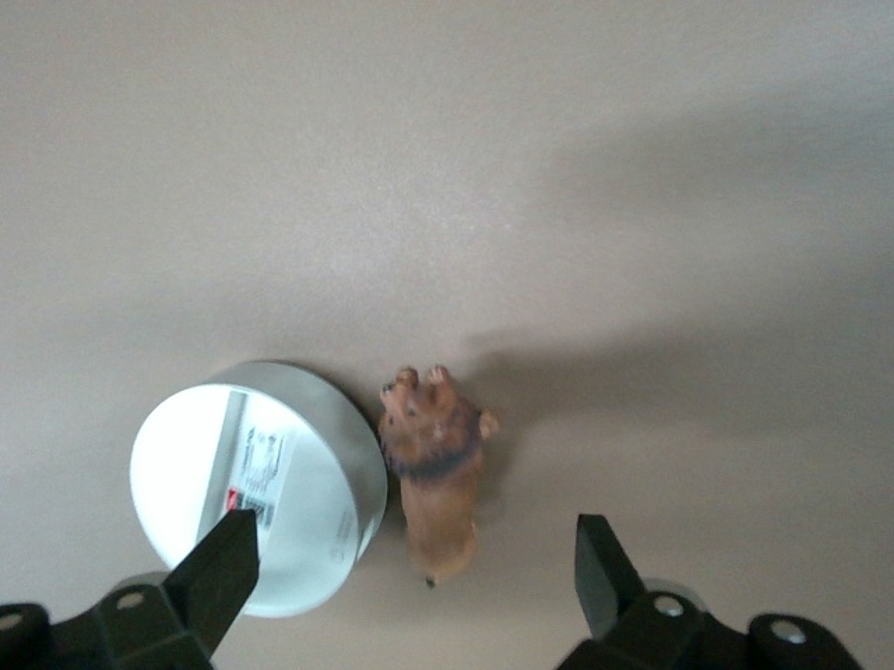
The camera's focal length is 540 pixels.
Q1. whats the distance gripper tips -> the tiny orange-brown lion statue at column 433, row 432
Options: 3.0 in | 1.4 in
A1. 1.4 in

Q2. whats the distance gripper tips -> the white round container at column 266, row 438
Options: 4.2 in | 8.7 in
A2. 4.2 in

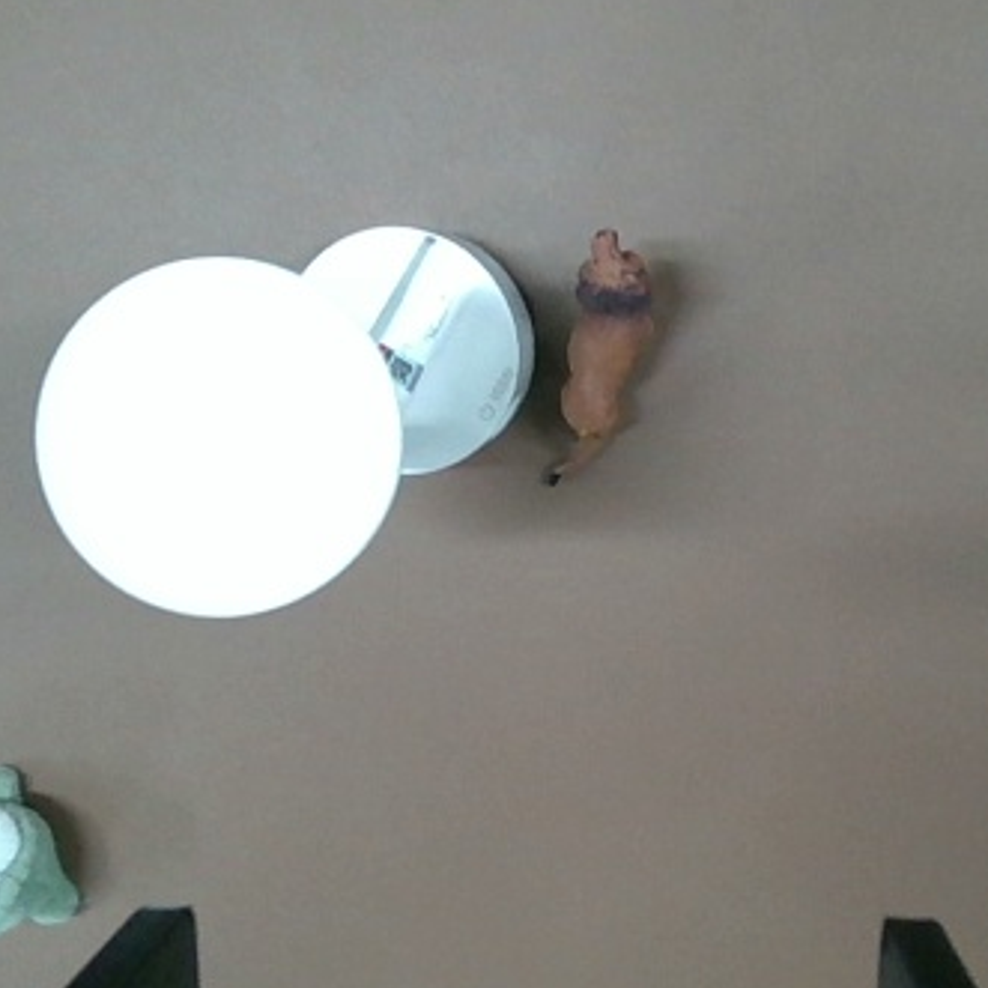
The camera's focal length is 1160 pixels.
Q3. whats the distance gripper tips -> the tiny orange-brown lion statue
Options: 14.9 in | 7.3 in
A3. 14.9 in

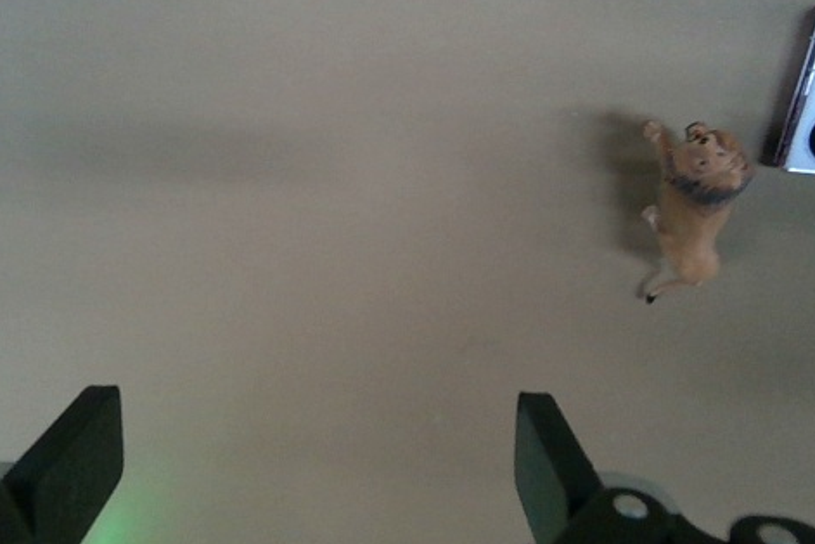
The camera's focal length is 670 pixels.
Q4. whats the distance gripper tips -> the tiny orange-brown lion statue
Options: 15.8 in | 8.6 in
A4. 8.6 in

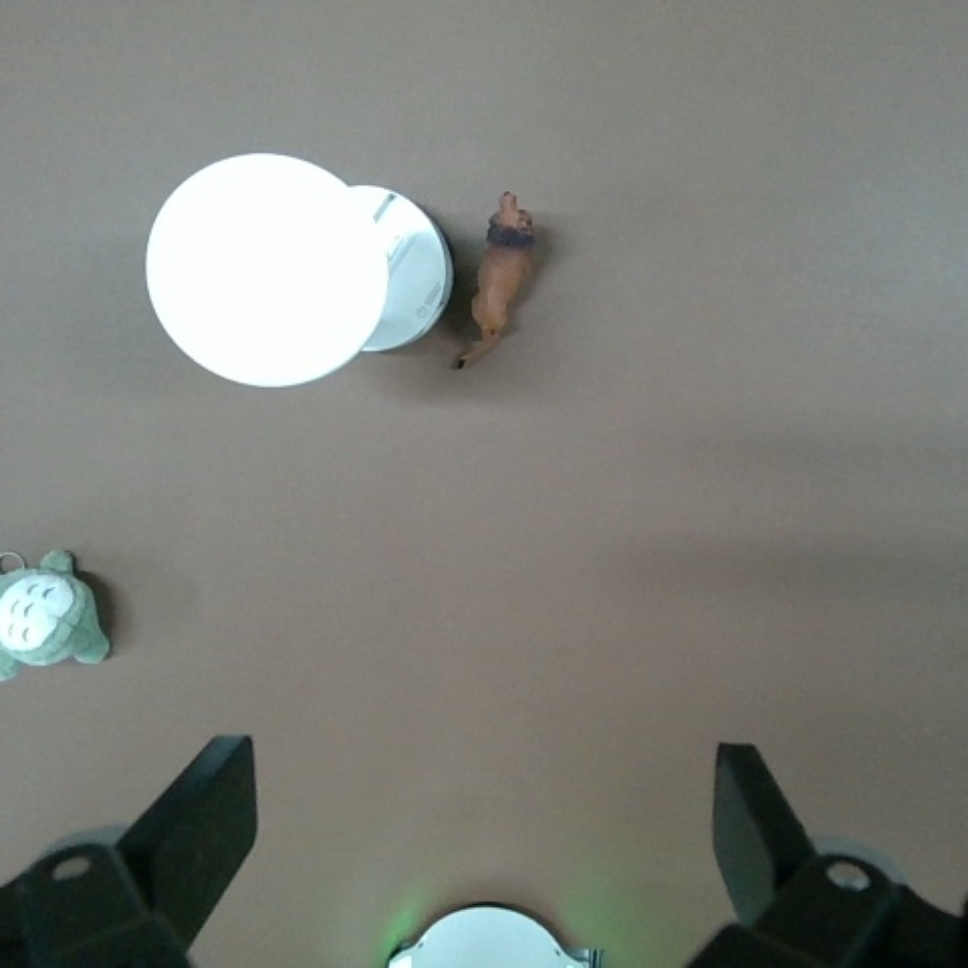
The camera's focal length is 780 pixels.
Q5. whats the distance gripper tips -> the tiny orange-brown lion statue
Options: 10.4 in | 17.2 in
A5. 17.2 in

